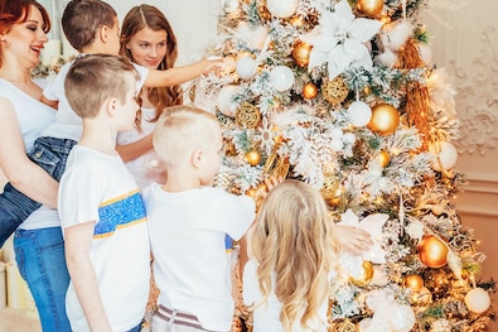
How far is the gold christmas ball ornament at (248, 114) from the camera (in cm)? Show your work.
Endpoints: (235, 116), (261, 115)
Real span ≈ 7.9 cm
Apparent span = sqrt((261 - 235)^2 + (116 - 115)^2) = 26 px
Focal length ≈ 720 px
Distance = focal length * real span / apparent span = 720 * 7.9 / 26 = 218.8 cm
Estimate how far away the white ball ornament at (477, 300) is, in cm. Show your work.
Endpoints: (464, 300), (490, 300)
Real span ≈ 8.3 cm
Apparent span = 490 - 464 = 26 px
Distance = focal length * real span / apparent span = 720 * 8.3 / 26 = 229.8 cm
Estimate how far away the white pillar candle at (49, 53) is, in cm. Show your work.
Endpoints: (50, 39), (50, 65)
Real span ≈ 14.2 cm
Apparent span = 65 - 39 = 26 px
Distance = focal length * real span / apparent span = 720 * 14.2 / 26 = 393.2 cm
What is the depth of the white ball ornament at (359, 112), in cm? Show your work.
Endpoints: (358, 100), (358, 127)
Real span ≈ 7.5 cm
Apparent span = 127 - 100 = 27 px
Distance = focal length * real span / apparent span = 720 * 7.5 / 27 = 200.0 cm
